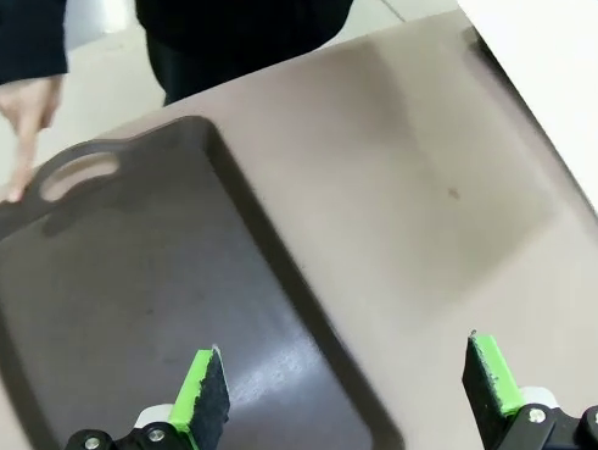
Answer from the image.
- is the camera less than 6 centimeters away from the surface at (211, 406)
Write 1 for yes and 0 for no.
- 0
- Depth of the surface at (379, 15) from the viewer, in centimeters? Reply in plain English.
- The range from the camera to the surface at (379, 15) is 186.4 centimeters.
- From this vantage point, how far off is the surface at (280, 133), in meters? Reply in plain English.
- The surface at (280, 133) is at a depth of 0.471 meters.
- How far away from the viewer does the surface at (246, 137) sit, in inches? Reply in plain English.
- Relative to the camera, the surface at (246, 137) sits at a depth of 18.2 inches.
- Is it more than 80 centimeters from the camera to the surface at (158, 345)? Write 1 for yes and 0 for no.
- 0
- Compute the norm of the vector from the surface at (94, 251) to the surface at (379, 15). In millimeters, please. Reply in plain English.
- distance from the surface at (94, 251) to the surface at (379, 15) is roughly 1869 millimeters
